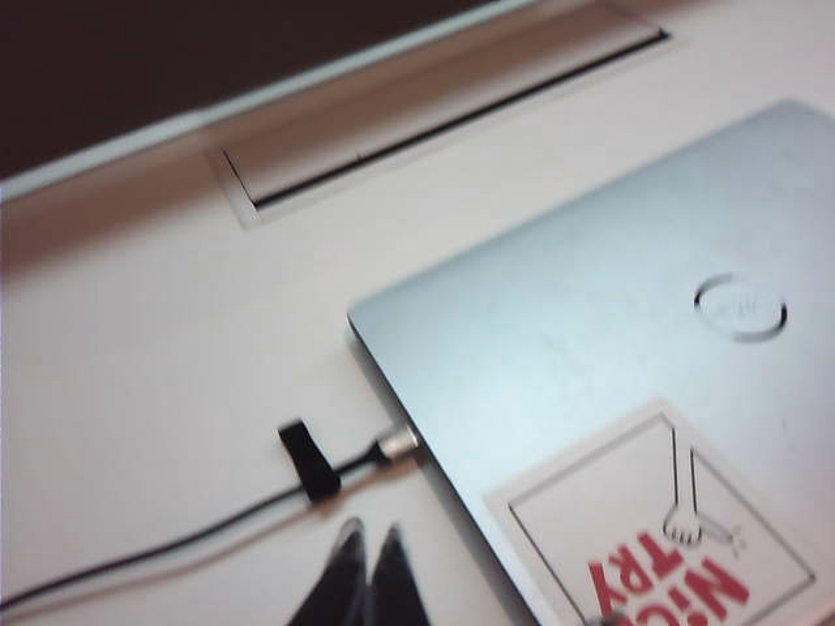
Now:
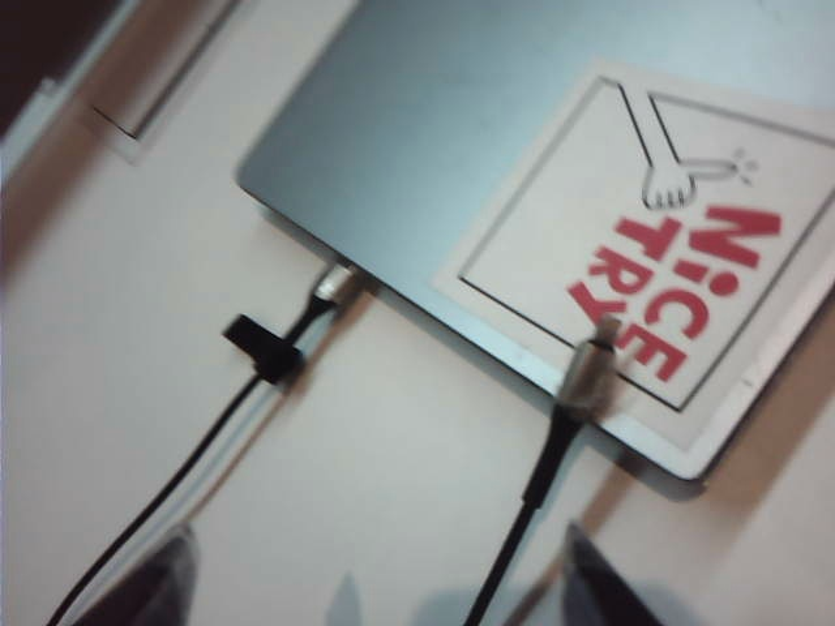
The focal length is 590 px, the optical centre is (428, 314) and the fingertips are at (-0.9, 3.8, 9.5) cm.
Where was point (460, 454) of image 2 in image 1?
out of view
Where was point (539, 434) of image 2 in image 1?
out of view
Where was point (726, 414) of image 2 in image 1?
out of view
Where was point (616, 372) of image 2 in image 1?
out of view
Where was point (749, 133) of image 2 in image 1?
[749, 520]
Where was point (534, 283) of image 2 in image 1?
[565, 545]
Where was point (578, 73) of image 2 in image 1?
[645, 397]
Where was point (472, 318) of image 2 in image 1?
[508, 545]
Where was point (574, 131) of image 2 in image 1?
[630, 442]
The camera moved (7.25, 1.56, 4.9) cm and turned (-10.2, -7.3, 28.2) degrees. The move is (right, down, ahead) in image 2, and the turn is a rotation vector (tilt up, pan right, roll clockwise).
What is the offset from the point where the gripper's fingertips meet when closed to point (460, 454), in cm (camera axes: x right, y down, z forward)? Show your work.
In image 1: out of view, so can't triangulate
Depth by eye ~ 18.5 cm
Right of the camera = (x - centre x) * depth / focal length = (460 - 428) * 18.5 / 590 = 1.0 cm
Down from the camera = (y - centre y) * depth / focal length = (454 - 314) * 18.5 / 590 = 4.4 cm
From the fingertips = (right, down, depth) - fingertips = (1.0, 4.4, 18.5) - (-0.9, 3.8, 9.5) = (1.9, 0.6, 9.0) cm
Would the fingertips close on that exact spot? no
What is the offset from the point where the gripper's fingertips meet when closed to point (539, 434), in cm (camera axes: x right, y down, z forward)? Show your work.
In image 1: out of view, so can't triangulate
Depth by eye ~ 17.5 cm
Right of the camera = (x - centre x) * depth / focal length = (539 - 428) * 17.5 / 590 = 3.3 cm
Down from the camera = (y - centre y) * depth / focal length = (434 - 314) * 17.5 / 590 = 3.6 cm
From the fingertips = (right, down, depth) - fingertips = (3.3, 3.6, 17.5) - (-0.9, 3.8, 9.5) = (4.2, -0.2, 8.0) cm
Would the fingertips close on that exact spot? no
